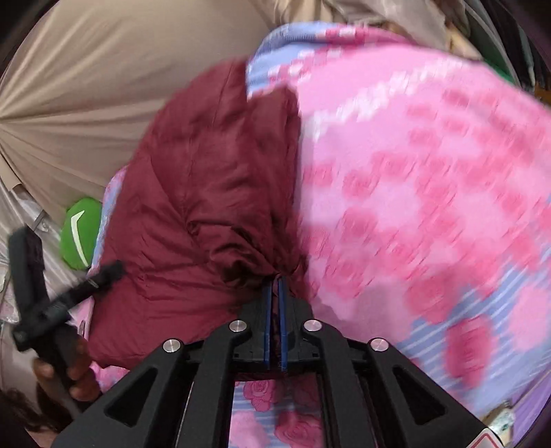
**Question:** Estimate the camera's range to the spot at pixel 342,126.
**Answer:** Its depth is about 19.6cm.

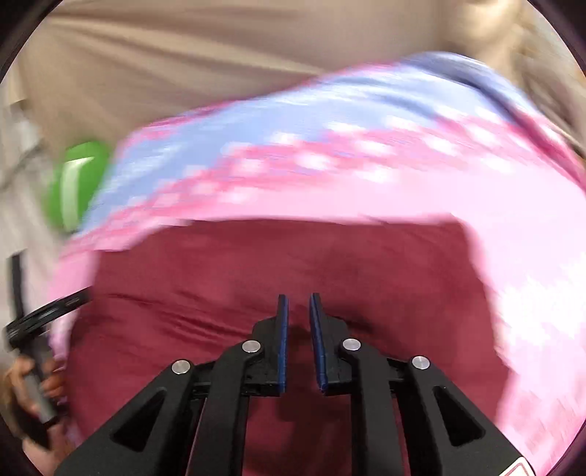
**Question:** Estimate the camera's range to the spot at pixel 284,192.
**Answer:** Its depth is about 25.5cm.

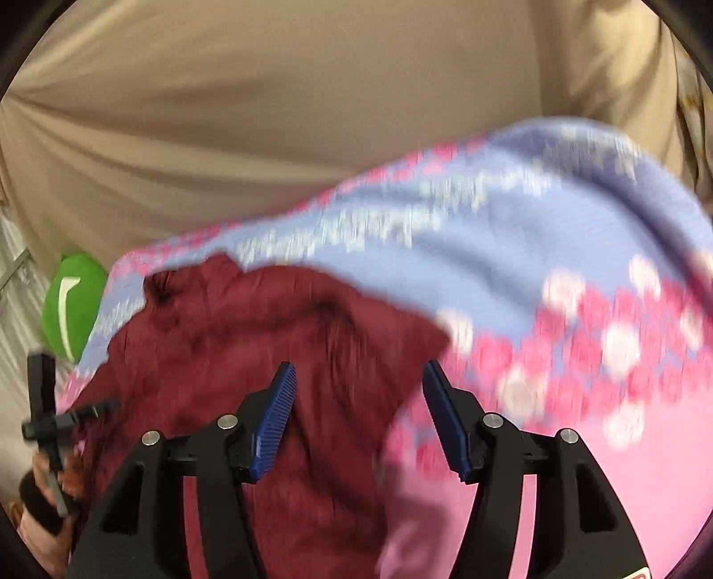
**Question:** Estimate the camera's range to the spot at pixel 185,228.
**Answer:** Its depth is about 49.2cm.

